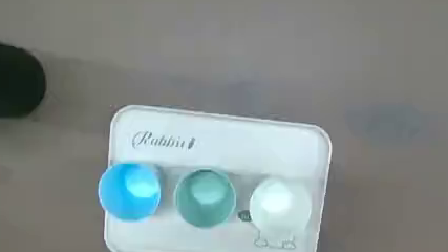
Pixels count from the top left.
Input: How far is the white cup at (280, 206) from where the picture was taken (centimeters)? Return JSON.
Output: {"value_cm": 58.3}
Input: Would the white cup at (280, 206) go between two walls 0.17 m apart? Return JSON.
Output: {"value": true}
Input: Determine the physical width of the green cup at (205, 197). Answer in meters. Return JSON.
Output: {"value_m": 0.080}
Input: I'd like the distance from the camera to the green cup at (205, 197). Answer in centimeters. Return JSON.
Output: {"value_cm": 54.5}
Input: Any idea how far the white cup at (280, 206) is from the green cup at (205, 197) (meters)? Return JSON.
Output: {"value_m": 0.113}
